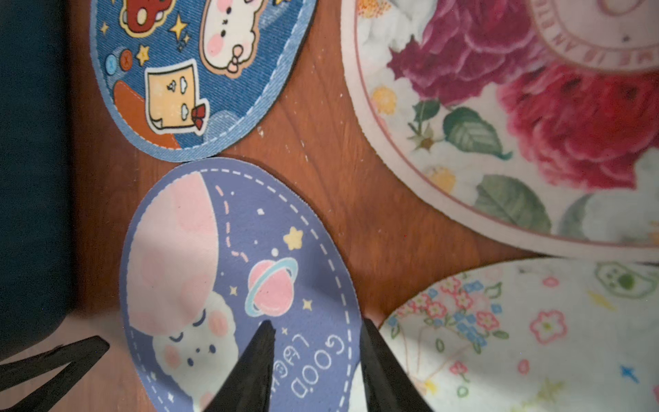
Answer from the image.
Input: Which way is the dark blue bunny coaster located at (232, 259) from the fingertips, left or right, and how far?
Options: left 51 mm | right 51 mm
Output: left 51 mm
